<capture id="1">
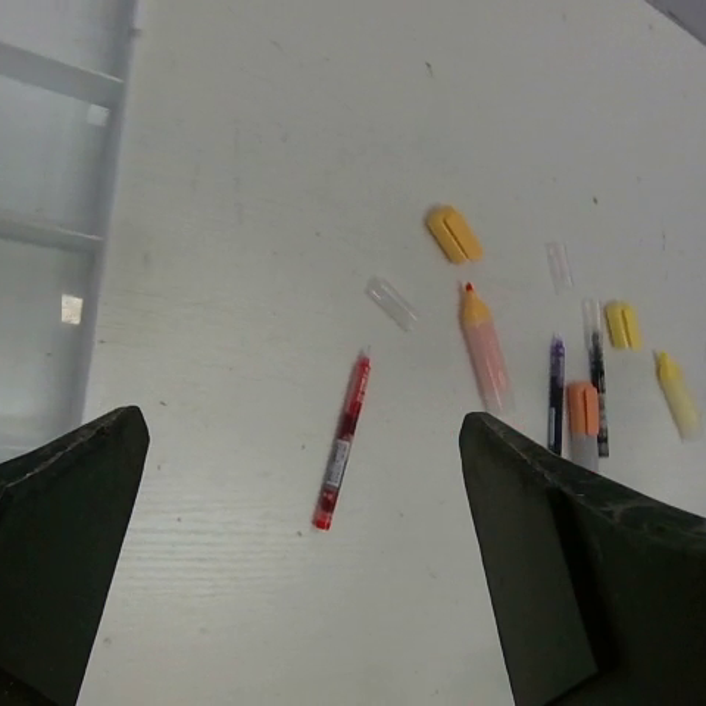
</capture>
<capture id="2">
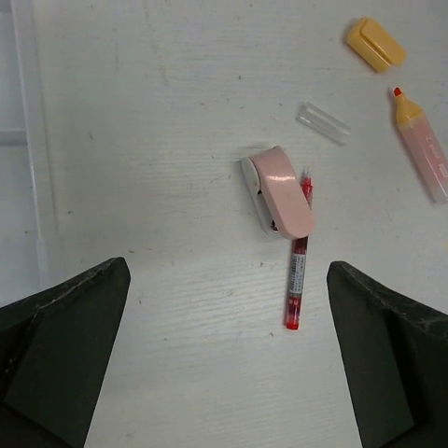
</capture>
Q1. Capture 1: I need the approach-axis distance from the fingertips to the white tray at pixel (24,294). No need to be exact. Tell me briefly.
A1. 0.12 m forward.

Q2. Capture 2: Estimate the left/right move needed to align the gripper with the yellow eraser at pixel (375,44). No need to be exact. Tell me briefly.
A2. About 0.11 m to the right.

